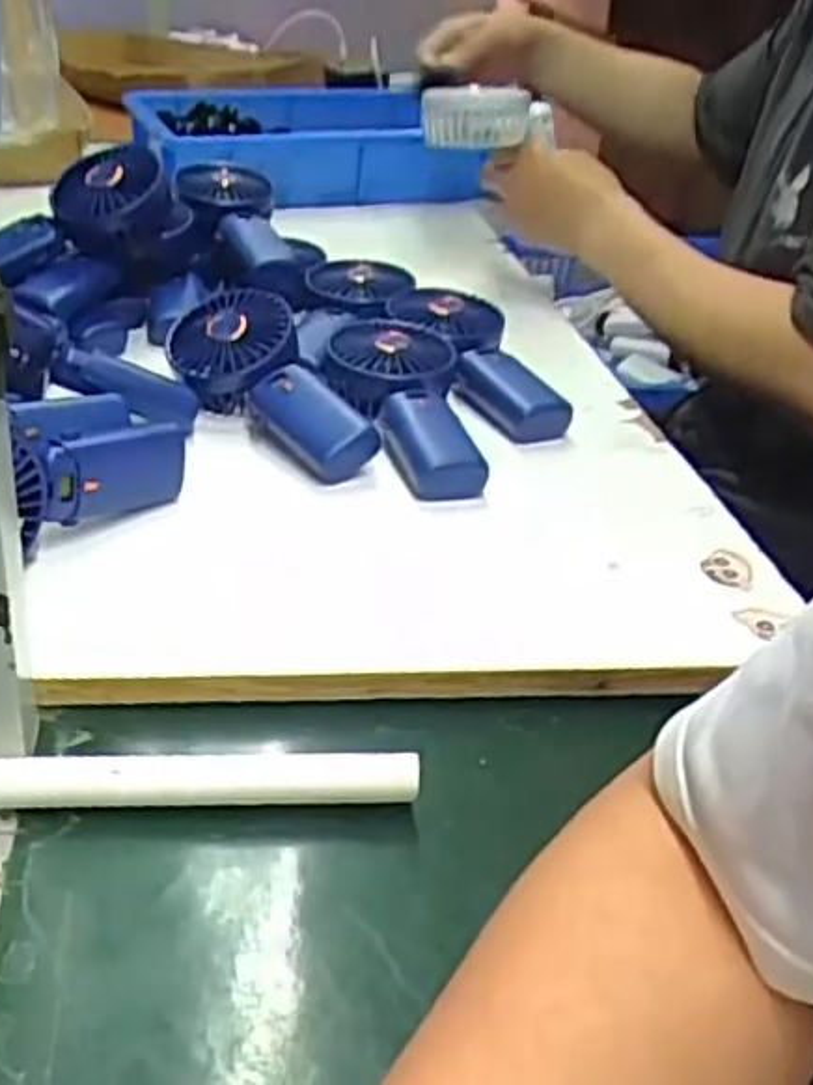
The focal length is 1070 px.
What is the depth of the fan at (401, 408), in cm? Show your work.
Endpoints: (349, 321), (480, 496)
Physical span ≈ 14.4 cm
Span in pixels = √((480 - 349)² + (496 - 321)²) = 219 px
Distance from the camera = focal length · physical span / span in pixels = 1070 · 14.4 / 219 = 70.4 cm
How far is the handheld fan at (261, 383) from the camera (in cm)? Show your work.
Endpoints: (199, 304), (355, 477)
Physical span ≈ 15.4 cm
Span in pixels = √((355 - 199)² + (477 - 304)²) = 233 px
Distance from the camera = focal length · physical span / span in pixels = 1070 · 15.4 / 233 = 70.7 cm
